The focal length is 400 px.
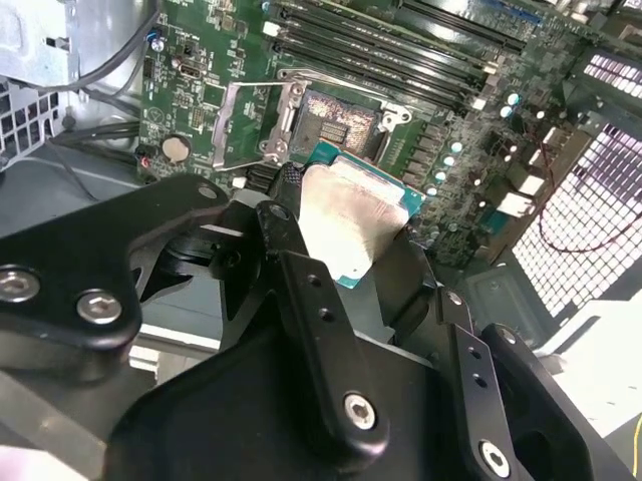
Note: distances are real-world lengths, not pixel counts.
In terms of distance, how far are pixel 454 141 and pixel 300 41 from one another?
13.4 centimetres

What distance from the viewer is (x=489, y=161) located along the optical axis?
0.314m

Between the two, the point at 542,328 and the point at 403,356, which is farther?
the point at 542,328

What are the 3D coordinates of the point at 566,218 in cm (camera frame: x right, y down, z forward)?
(17.0, -1.4, 27.1)

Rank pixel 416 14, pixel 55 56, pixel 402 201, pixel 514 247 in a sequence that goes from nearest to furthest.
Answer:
pixel 402 201 → pixel 55 56 → pixel 416 14 → pixel 514 247

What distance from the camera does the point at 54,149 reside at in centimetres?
30.3

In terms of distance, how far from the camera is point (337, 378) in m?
0.065

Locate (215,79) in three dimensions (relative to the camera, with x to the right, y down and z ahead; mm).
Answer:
(-74, -114, 283)

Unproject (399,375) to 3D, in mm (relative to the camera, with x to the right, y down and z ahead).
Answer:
(17, 29, 83)

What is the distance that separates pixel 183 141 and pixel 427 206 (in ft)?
0.675

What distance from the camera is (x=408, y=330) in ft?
0.385

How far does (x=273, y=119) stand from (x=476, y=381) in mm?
255

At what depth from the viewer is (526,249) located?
0.303m

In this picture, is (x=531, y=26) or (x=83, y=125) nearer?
(x=531, y=26)

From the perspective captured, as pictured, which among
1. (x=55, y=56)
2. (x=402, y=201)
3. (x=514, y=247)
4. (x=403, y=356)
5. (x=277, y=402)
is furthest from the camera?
(x=514, y=247)

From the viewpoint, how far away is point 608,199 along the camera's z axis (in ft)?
0.791

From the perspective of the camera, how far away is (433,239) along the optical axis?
355mm

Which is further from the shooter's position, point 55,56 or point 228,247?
point 55,56

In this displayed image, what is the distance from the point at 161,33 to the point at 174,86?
36 mm

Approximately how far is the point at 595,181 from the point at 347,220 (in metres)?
0.203

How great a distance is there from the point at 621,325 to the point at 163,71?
13.14 inches

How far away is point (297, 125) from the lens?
29.7cm

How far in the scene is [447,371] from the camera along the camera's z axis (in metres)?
0.087
